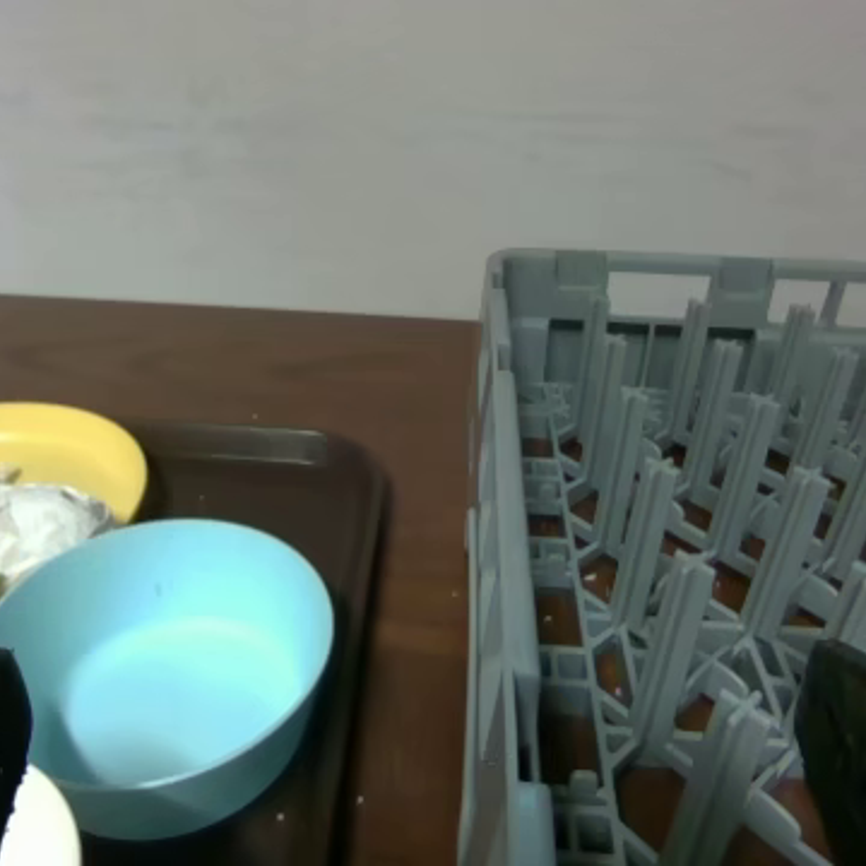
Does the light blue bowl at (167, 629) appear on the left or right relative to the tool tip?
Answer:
left
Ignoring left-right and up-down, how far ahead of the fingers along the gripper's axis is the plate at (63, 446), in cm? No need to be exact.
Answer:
31 cm
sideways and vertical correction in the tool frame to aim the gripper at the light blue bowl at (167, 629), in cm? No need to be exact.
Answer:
left 9 cm; down 13 cm
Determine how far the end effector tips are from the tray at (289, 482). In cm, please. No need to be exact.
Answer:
32 cm
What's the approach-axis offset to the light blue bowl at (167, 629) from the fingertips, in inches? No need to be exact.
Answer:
7 in
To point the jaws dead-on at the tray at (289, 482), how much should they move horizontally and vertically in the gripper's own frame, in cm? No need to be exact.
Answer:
left 6 cm; down 13 cm
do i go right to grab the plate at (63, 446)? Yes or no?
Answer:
no
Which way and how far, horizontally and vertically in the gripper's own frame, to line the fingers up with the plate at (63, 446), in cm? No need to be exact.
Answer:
left 18 cm; down 11 cm
